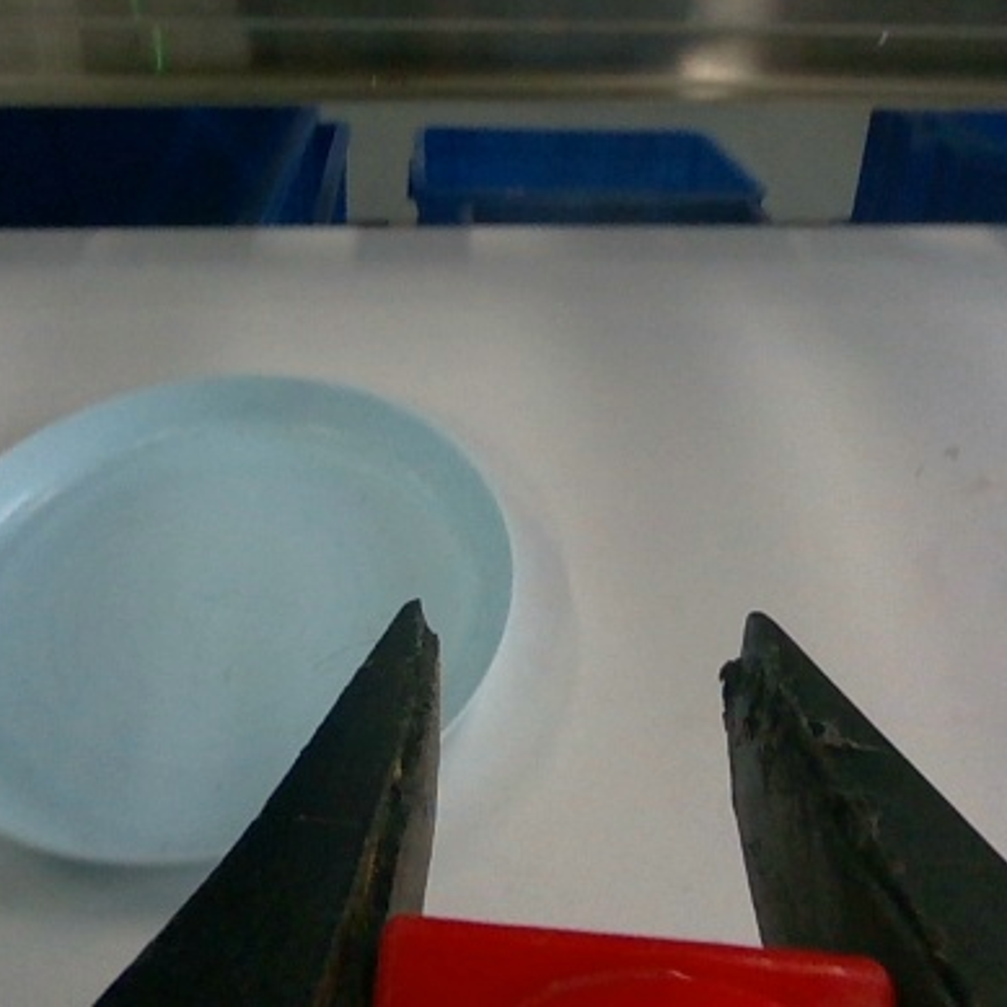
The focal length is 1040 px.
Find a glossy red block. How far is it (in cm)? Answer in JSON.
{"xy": [638, 964], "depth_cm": 6.3}
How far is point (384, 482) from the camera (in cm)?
36.4
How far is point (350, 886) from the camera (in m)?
0.065
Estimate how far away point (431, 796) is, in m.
0.092
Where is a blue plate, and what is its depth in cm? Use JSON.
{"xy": [195, 607], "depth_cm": 32.1}
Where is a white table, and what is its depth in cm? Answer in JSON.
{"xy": [984, 441], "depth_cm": 41.4}
